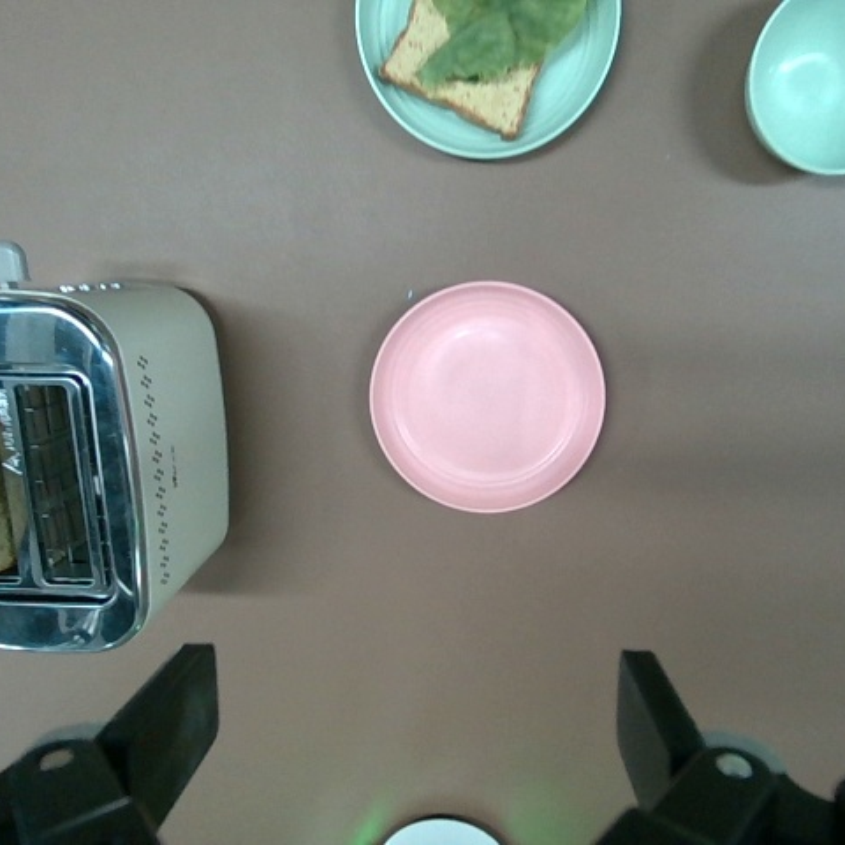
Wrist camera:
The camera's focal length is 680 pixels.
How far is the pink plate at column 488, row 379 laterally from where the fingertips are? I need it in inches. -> Right 1.3 inches.
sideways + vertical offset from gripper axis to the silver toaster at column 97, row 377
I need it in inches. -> Left 8.7 inches; up 2.8 inches.
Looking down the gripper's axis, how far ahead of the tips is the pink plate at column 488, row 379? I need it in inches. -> About 17.1 inches.
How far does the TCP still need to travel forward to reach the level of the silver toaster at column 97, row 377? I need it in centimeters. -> About 27.3 centimeters.
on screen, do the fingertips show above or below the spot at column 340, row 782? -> Above.
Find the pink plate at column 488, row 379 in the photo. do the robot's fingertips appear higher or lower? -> Lower.
